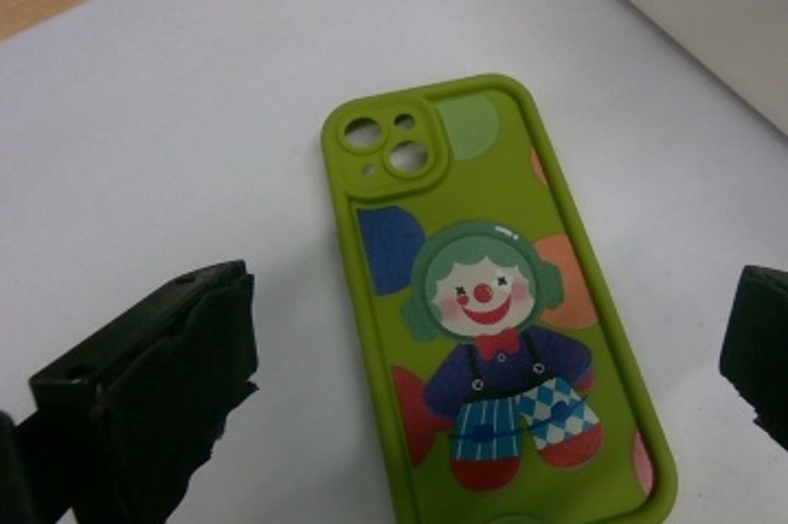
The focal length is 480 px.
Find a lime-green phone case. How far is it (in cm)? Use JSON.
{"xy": [525, 443], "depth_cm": 13.0}
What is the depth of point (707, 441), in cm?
14.0
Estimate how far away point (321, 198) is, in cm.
16.7
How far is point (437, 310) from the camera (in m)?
0.14
